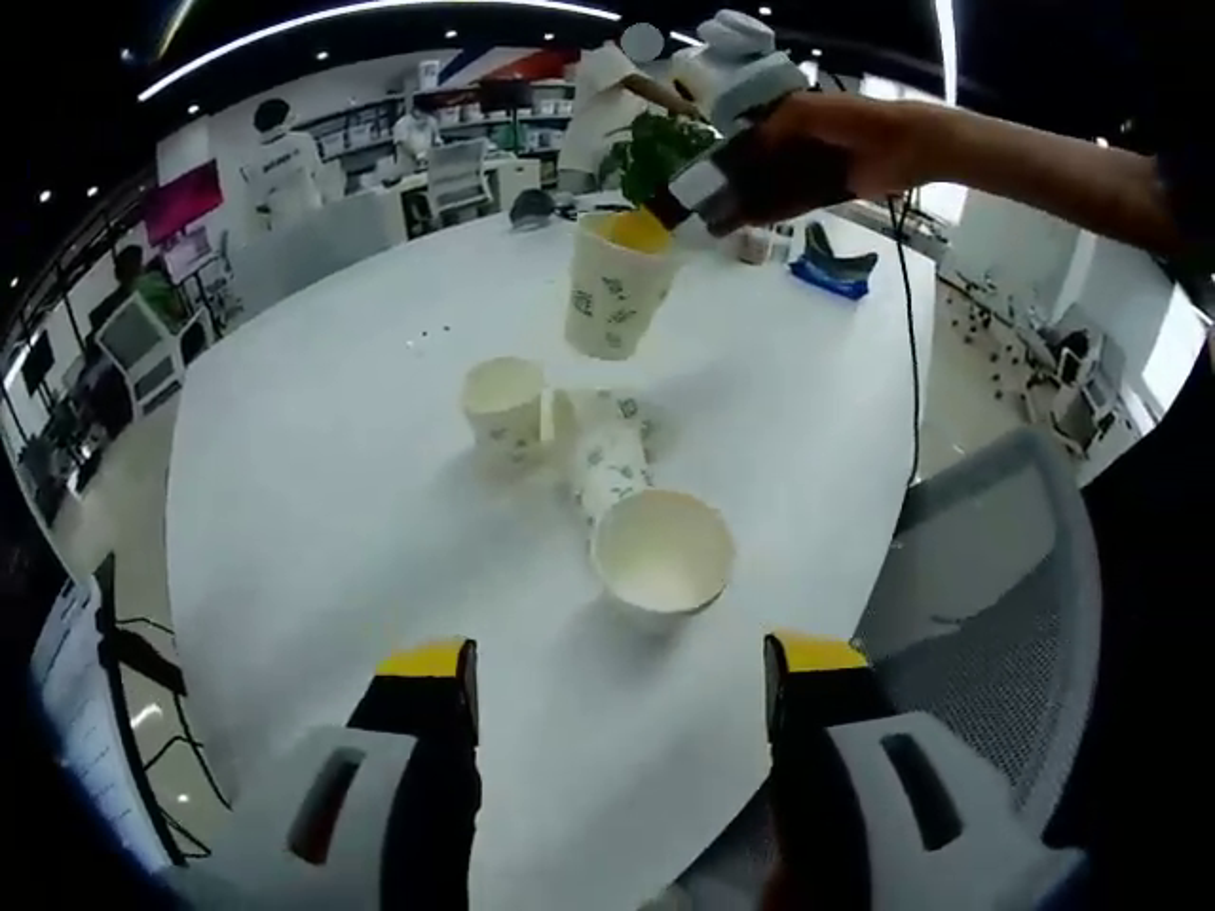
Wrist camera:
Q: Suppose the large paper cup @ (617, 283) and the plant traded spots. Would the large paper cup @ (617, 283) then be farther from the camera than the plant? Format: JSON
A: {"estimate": "yes"}
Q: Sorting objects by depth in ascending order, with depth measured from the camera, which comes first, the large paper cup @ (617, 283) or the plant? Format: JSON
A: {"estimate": "the large paper cup"}
